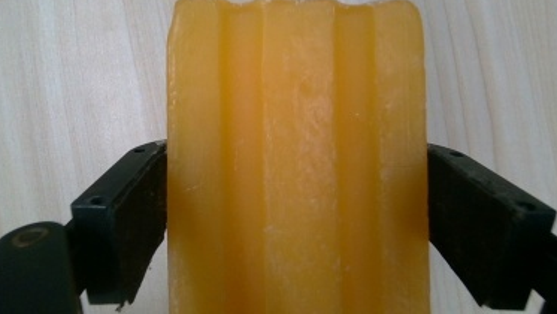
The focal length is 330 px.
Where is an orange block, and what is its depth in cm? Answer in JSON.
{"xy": [297, 235], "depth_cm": 7.6}
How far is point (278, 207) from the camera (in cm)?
7.6
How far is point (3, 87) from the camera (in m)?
0.166
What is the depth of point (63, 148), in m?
0.167
